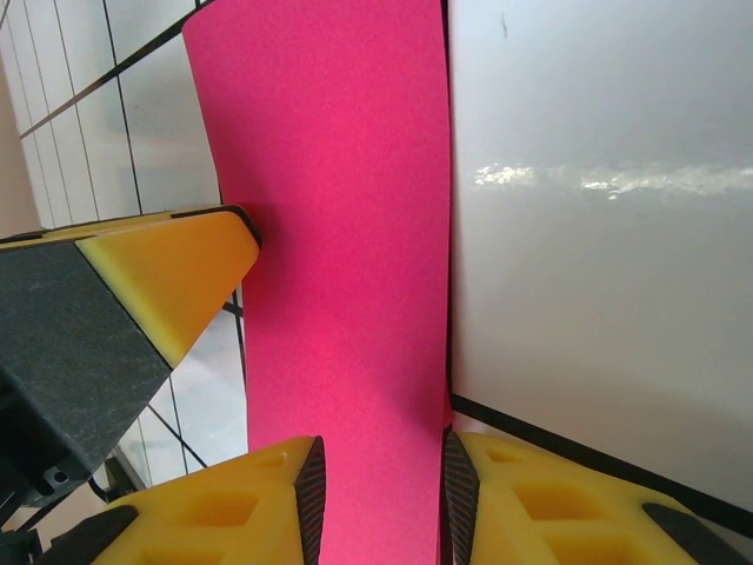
Give the sideways, vertical and forward/back distances from the fingertips to the magenta sheet at pixel (322, 94).
a. 1 centimeter to the left, 6 centimeters down, 5 centimeters forward
b. 1 centimeter to the left, 6 centimeters up, 5 centimeters forward
Answer: b
